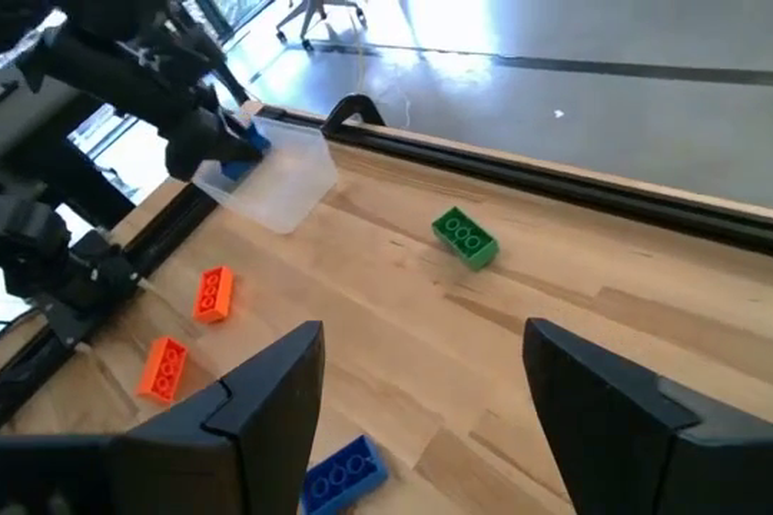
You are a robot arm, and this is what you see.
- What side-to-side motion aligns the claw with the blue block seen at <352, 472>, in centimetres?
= left: 3.6
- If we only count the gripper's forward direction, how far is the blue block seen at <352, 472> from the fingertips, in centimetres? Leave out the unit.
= 17.2
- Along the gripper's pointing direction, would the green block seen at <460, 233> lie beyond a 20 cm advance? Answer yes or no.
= yes
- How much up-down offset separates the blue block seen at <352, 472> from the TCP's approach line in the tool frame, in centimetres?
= down: 21.6
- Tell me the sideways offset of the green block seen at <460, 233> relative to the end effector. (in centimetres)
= right: 6.1
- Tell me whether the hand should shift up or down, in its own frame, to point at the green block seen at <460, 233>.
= down
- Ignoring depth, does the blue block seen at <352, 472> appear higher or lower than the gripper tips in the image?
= lower
